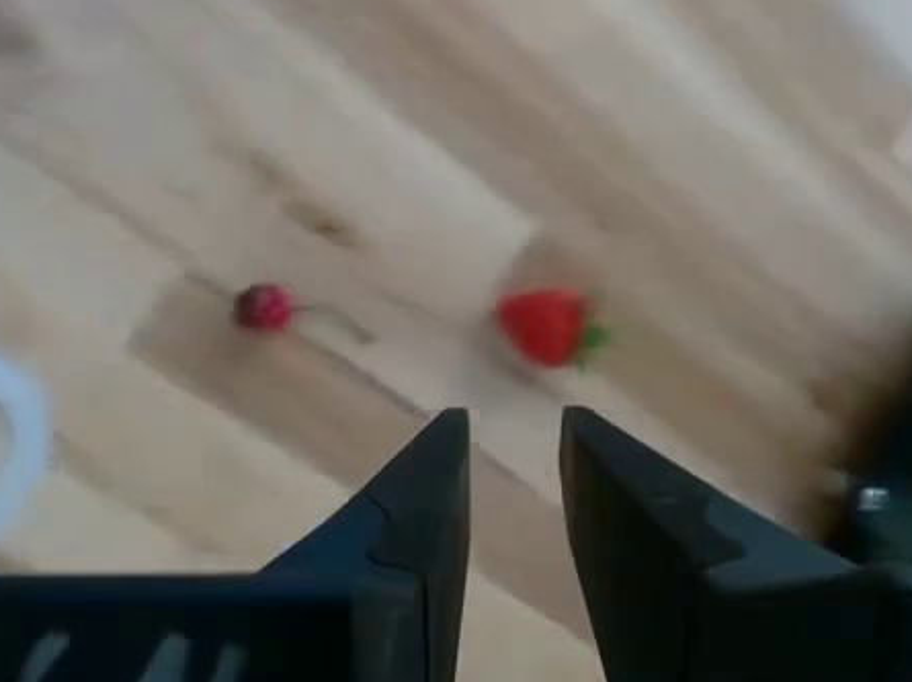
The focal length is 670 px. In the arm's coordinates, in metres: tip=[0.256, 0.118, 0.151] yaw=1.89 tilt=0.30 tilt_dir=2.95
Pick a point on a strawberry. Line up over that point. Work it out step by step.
Strawberry: pixel (548, 328)
Where the gripper would land: (425, 329)
Error right in the image ≈ 0.045 m
Error up in the image ≈ 0.002 m
Image right, in the arm's axes = (cos(yaw), sin(yaw)) = (cos(1.89), sin(1.89)) = (-0.314, 0.949)
Image up, in the arm's axes = (-sin(yaw), cos(yaw)) = (-0.949, -0.314)
Move = error right × image right + error up × image up = 0.045 × (-0.314, 0.949) + 0.002 × (-0.949, -0.314) = (-0.016, 0.042) m
Target = tip + move = (0.256, 0.118) + (-0.016, 0.042) = (0.240, 0.160) m
Length of the move = √((-0.016)² + 0.042²) = 0.045 m
Already lined up (within 0.02 m)? 0.045 ≥ 0.02, so no
